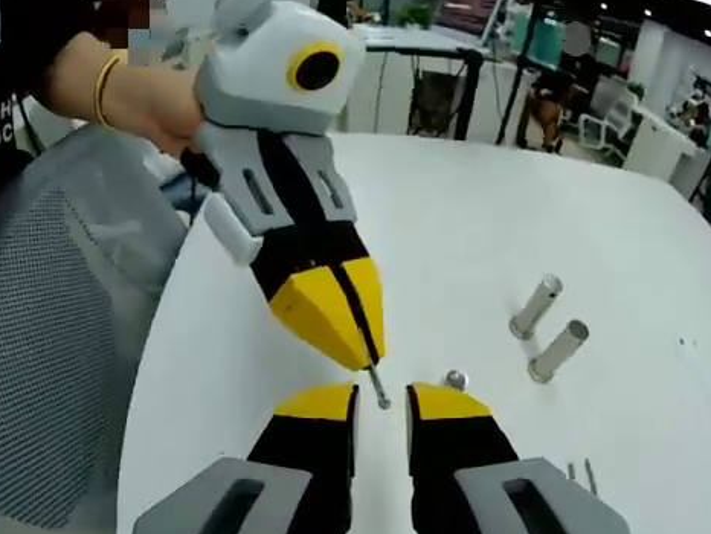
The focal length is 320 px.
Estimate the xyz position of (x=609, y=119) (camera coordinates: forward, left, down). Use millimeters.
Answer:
(2375, -2721, -1518)

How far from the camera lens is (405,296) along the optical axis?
0.288 metres

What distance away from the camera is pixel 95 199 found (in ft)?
0.733

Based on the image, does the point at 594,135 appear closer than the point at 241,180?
No

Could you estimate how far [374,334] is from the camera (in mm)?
134

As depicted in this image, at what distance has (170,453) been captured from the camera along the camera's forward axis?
0.562 feet

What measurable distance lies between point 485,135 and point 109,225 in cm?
206.3

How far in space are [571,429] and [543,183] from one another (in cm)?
41.8

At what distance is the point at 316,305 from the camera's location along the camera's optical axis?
4.71 inches

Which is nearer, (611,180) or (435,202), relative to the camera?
(435,202)

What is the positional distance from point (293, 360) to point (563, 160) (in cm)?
66.0

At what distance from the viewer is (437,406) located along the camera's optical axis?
0.297 feet

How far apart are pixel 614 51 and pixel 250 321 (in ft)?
18.241

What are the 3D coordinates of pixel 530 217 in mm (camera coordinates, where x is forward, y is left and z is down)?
(395, -241, -65)

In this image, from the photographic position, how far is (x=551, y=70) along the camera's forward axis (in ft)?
4.054

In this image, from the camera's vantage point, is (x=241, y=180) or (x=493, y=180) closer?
(x=241, y=180)

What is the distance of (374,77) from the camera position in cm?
165.9
